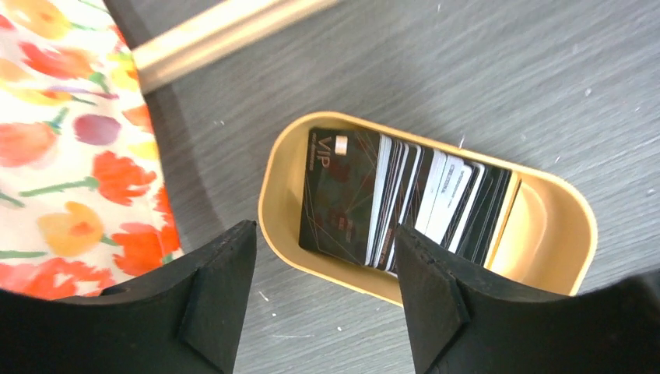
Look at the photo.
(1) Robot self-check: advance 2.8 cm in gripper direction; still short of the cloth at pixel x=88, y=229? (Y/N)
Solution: N
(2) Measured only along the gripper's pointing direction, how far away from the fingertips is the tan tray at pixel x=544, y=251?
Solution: Approximately 2.5 cm
